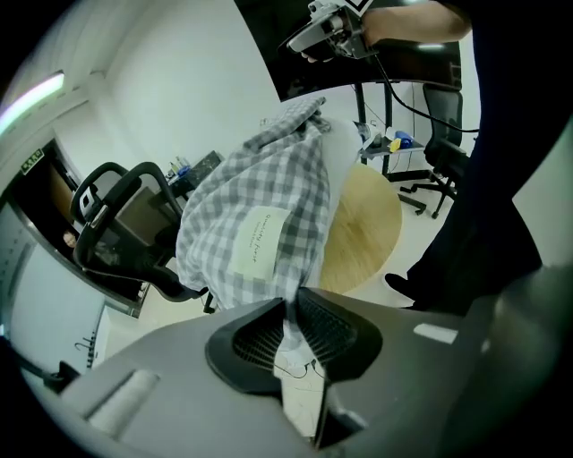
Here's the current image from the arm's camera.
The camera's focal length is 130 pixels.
the surface at 171,228 distance to camera ... 51 cm.
camera proximity the surface at 406,255 vs the surface at 195,185 ... The surface at 406,255.
Distance (the surface at 171,228, the surface at 406,255) ... 144 cm.
lens-to-surface at 222,147 distance ... 119 cm.
point-to-point distance the surface at 256,287–the surface at 337,258 ... 20 cm.
the surface at 406,270 minus the surface at 256,287 depth ... 61 cm.
direct distance the surface at 195,185–the surface at 222,147 ... 51 cm.
the surface at 337,258 range from camera ... 27 cm.
